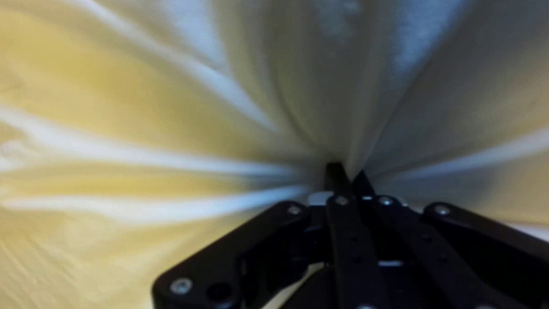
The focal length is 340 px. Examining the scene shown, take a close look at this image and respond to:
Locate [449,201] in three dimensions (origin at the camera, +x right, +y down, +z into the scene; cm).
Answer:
(7.7, 2.0, 14.7)

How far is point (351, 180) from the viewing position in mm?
152

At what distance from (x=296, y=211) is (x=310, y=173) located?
1.67 inches

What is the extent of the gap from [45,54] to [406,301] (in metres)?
0.188

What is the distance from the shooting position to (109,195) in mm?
176

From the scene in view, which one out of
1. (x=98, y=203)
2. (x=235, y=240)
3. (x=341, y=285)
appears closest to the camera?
(x=341, y=285)

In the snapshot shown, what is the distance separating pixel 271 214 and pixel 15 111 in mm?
150

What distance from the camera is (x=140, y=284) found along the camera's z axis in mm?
180

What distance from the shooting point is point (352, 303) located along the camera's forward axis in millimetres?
71

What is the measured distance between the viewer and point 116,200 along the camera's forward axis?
17.5 cm

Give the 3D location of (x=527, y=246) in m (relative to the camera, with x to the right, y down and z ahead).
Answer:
(0.075, 0.027, 0.099)

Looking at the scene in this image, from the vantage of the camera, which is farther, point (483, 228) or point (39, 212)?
point (39, 212)

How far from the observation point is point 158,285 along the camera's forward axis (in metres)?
0.086

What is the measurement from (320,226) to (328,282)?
0.116 ft

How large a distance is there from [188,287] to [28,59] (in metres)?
0.154

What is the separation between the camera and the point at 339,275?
81 mm

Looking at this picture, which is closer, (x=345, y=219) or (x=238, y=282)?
(x=238, y=282)

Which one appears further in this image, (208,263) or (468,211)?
(468,211)

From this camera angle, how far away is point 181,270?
92 millimetres

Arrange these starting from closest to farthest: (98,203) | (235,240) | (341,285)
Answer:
(341,285) < (235,240) < (98,203)

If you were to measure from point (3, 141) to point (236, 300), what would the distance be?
0.165 metres

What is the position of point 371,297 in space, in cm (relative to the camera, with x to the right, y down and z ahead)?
(2.1, 3.1, 7.3)

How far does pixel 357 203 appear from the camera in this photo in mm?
133
